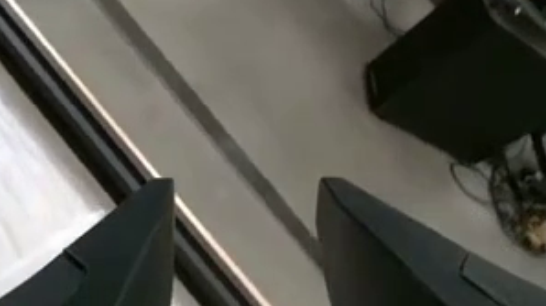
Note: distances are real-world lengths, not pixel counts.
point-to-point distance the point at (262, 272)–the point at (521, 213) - 1.55 m
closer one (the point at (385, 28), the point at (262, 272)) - the point at (262, 272)
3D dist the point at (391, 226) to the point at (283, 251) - 1.64 m
